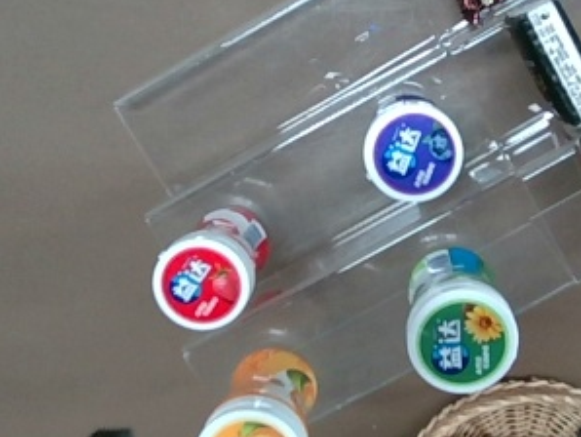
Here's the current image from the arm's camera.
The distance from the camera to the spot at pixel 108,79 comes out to 593mm.
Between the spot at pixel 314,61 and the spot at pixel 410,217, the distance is 134mm.
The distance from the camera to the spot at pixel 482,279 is 382mm.
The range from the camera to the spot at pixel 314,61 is 565mm.
